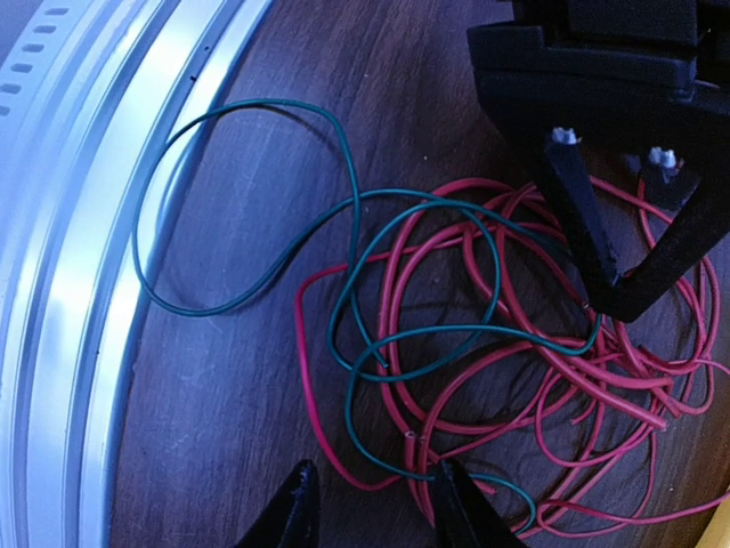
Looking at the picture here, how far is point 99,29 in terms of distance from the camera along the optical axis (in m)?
0.12

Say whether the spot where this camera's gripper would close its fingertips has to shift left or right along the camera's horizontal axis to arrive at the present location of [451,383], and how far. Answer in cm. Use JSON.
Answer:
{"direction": "right", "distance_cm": 2.4}

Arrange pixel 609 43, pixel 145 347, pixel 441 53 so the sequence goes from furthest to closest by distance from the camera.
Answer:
pixel 441 53
pixel 145 347
pixel 609 43

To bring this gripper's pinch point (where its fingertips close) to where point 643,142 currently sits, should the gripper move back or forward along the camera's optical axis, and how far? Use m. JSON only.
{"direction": "back", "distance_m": 0.036}

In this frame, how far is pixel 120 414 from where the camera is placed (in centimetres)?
10.8

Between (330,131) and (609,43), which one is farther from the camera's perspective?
(330,131)

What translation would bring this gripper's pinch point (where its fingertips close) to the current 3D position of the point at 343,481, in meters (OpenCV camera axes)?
(-0.011, 0.015, 0.023)

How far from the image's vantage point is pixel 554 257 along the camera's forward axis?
131mm

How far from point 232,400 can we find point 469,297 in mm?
85

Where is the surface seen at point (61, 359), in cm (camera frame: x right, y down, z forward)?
(-11.1, 3.1, 10.5)

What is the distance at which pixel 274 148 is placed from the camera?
123mm

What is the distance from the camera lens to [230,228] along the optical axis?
0.12m

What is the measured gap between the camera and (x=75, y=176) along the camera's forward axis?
0.366 feet

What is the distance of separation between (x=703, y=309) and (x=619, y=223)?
6.9 centimetres

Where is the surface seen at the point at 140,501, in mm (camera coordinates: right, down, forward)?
(-83, 83, 105)

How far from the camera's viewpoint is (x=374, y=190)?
0.12 meters

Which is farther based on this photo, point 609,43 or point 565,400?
point 565,400

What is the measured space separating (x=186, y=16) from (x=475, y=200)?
0.449 feet

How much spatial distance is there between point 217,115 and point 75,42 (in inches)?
3.46

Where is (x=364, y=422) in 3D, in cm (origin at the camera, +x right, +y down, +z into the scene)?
(-0.2, 4.9, 11.8)

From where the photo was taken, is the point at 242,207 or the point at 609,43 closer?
the point at 609,43

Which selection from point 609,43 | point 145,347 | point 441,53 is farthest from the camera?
point 441,53

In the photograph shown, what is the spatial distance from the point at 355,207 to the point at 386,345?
44 mm

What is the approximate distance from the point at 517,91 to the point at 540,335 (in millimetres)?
79

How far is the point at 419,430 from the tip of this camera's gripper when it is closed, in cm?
3.1

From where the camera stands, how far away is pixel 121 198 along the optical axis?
4.48 inches

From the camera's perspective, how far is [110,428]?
10.6 centimetres
